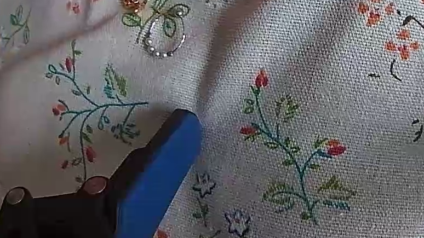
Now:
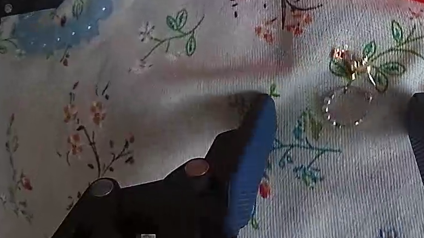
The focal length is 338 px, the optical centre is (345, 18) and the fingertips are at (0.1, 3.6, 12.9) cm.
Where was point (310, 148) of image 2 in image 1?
[122, 104]
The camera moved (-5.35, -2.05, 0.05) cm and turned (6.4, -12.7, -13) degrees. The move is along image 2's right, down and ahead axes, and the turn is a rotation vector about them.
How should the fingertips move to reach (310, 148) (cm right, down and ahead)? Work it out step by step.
Match in image 1: (122, 104)
Lens distortion: too large to triangulate
Depth by eye ≈ 11.1 cm
Right of the camera ≈ -1.2 cm
Down from the camera ≈ 4.5 cm
Offset = (right, down, depth) - fingertips = (-1.2, 4.5, 11.1) - (0.1, 3.6, 12.9) = (-1.3, 0.9, -1.8) cm
If I closed now, would that point be between the fingertips? yes
